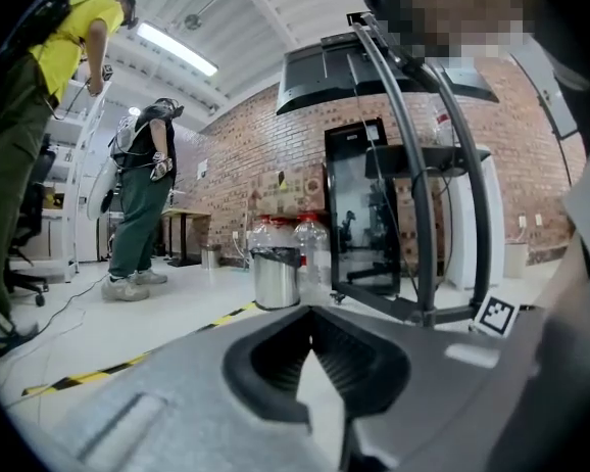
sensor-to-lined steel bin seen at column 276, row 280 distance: 66 centimeters
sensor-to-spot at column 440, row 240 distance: 84 centimeters
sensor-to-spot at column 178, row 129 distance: 299 centimeters
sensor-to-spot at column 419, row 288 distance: 34 centimeters
